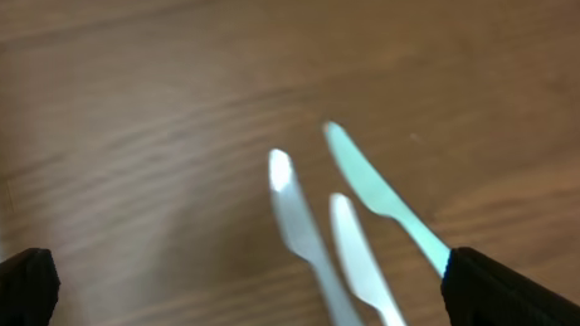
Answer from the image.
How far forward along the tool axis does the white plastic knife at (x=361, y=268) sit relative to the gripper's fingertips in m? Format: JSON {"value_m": 0.147}
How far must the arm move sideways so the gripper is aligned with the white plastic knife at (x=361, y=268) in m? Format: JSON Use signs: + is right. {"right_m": 0.083}
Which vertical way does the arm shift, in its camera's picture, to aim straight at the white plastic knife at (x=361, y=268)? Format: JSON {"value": "down"}
